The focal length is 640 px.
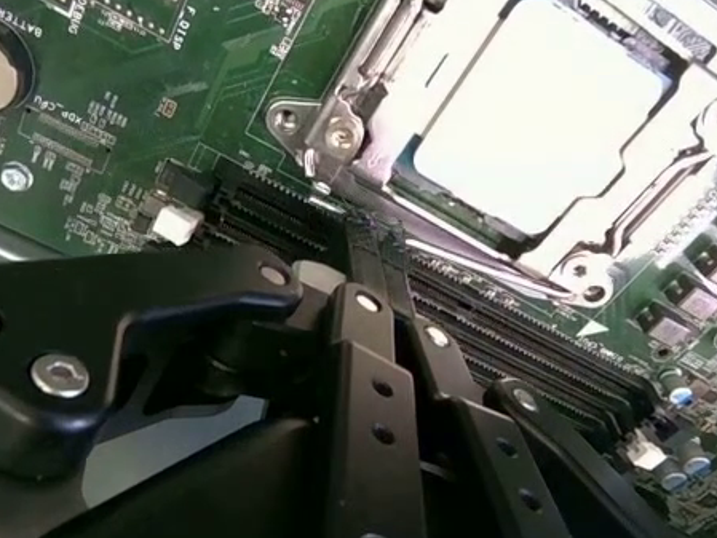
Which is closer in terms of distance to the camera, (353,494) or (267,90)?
(353,494)

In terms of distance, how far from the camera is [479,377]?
0.613 feet

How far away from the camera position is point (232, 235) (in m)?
0.16

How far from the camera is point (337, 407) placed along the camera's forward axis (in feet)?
0.27

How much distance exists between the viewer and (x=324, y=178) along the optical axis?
0.15 metres

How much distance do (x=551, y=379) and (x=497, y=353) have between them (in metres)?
0.02

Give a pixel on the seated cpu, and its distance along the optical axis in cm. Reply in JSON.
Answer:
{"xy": [548, 114], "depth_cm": 14.1}

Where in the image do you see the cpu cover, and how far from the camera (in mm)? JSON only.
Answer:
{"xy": [636, 209], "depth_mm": 157}

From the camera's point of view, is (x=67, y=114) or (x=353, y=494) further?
(x=67, y=114)

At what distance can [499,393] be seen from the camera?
117 millimetres

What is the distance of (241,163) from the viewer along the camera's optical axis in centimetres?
15.3

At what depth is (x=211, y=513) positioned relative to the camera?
0.218ft

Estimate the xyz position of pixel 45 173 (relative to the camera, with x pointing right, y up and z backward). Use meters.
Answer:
(-0.078, 0.024, -0.154)

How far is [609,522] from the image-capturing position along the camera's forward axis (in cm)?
9.6

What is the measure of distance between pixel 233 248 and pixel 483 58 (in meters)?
0.07

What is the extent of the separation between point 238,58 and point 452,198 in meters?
0.06

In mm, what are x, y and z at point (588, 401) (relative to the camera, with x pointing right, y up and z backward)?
(68, -39, -190)
